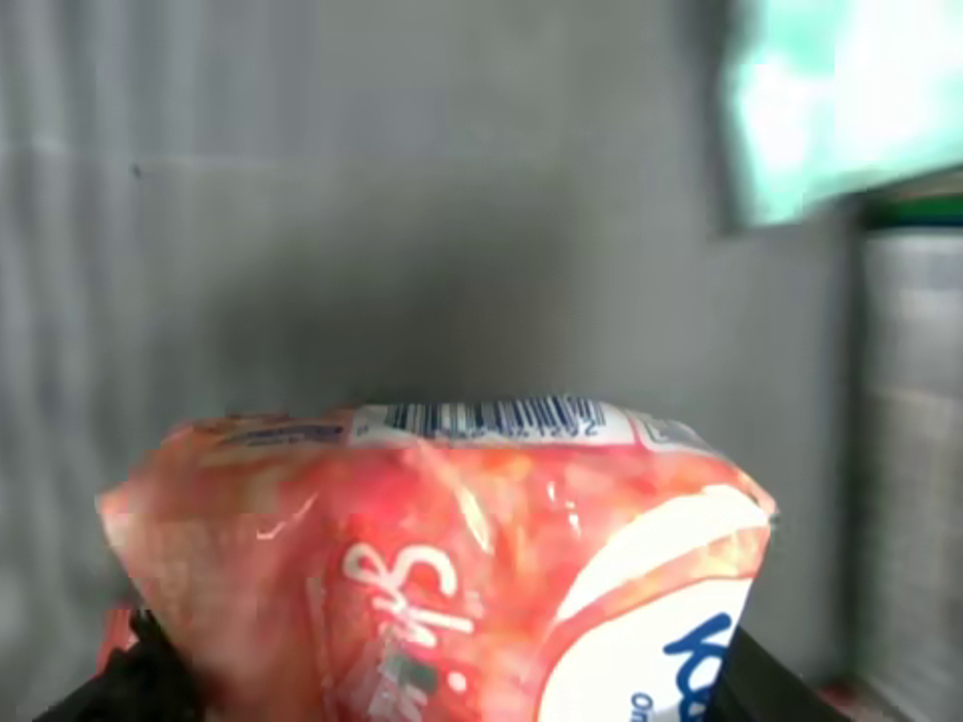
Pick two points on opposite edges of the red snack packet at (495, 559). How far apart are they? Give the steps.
Real size ≈ 6.4 cm
Opposite edges: (121, 559), (761, 559)
Size in pixels = 761 − 121 = 640 px
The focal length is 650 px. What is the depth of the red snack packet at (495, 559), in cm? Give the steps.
Distance = focal length × real size / size in pixels = 650 × 6.4 / 640 = 6.5 cm
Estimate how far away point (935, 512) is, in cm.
10.6
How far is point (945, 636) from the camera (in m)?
0.10
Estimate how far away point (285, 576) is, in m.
0.06
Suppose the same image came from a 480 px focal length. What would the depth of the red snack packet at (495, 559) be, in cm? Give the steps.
Distance = focal length × real size / size in pixels = 480 × 6.4 / 640 = 4.8 cm
